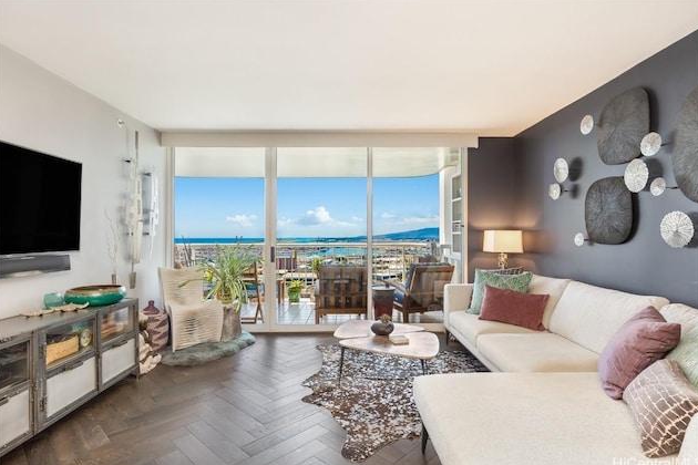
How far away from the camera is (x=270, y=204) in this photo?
4.44m

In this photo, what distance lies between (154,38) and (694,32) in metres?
3.29

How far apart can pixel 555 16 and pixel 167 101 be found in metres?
3.08

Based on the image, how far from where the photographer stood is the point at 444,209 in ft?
15.2

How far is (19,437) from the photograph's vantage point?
1924mm

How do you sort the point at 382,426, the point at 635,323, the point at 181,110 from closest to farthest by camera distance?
the point at 635,323 < the point at 382,426 < the point at 181,110

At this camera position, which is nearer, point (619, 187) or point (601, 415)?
point (601, 415)

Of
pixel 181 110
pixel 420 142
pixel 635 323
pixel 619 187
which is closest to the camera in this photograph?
pixel 635 323

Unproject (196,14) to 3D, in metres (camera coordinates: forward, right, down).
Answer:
(1.94, -0.84, -1.20)

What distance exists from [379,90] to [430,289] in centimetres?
256

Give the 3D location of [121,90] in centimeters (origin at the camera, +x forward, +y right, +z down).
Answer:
(296, -192, -120)

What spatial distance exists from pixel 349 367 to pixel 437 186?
2558mm

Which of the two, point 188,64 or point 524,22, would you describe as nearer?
point 524,22

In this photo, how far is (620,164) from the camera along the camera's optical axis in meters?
2.70

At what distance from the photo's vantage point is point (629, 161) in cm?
260

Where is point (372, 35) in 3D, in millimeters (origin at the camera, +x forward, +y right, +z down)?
(2144, 145, -1201)

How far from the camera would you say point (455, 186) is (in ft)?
15.1

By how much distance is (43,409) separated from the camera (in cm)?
207

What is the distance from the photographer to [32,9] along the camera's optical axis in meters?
1.89

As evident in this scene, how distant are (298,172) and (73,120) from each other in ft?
7.47

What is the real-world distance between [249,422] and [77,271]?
193 cm

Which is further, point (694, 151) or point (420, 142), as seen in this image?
point (420, 142)

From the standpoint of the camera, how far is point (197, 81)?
2.78 meters
